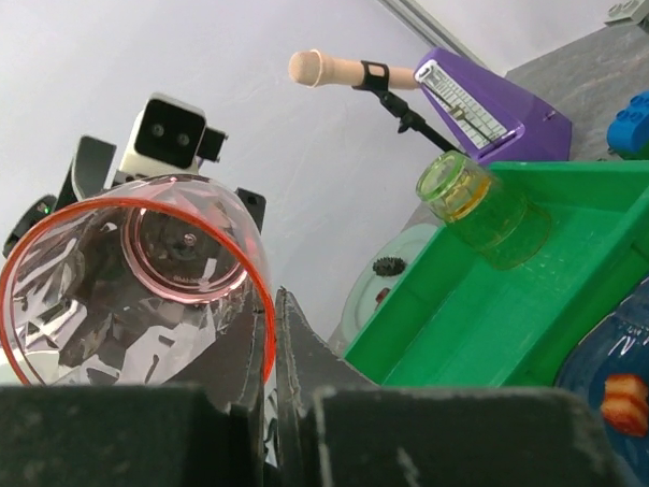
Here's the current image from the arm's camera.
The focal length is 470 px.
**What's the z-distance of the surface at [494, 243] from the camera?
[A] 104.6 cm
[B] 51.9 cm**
[B]

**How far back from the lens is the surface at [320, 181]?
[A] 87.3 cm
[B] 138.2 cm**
[A]

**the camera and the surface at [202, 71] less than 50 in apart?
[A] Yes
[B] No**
[A]

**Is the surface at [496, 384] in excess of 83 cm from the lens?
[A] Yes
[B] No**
[B]

